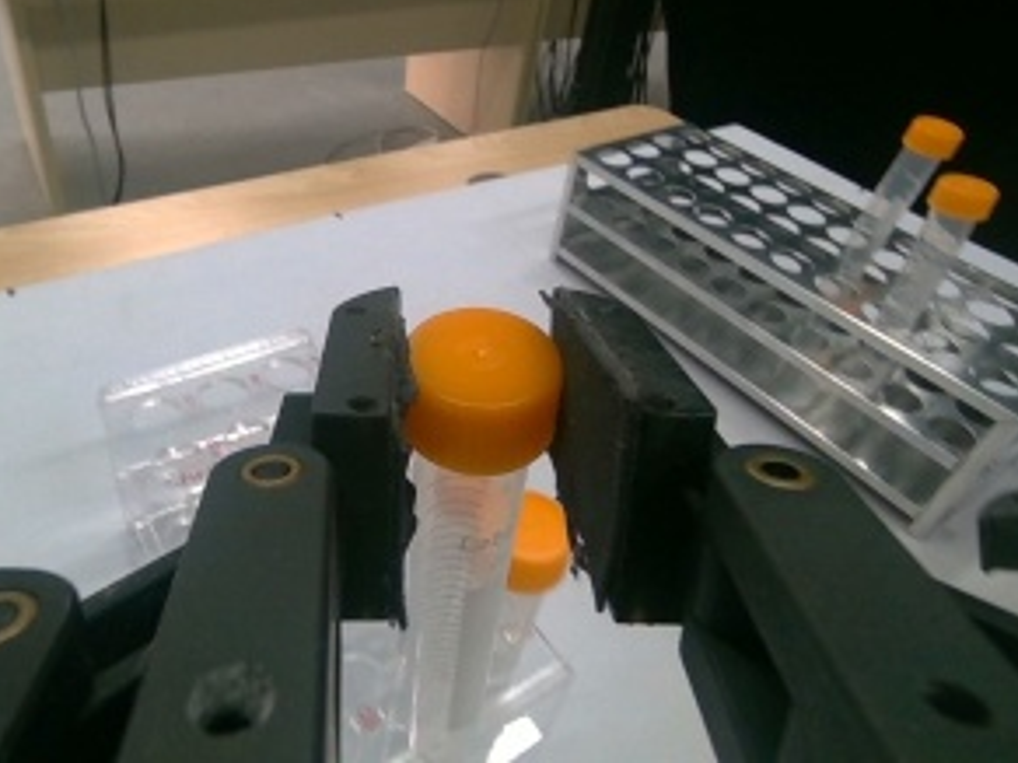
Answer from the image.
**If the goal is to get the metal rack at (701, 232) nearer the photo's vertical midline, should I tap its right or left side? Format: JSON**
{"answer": "right"}

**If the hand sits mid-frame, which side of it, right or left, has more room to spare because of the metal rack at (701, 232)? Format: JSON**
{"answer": "left"}

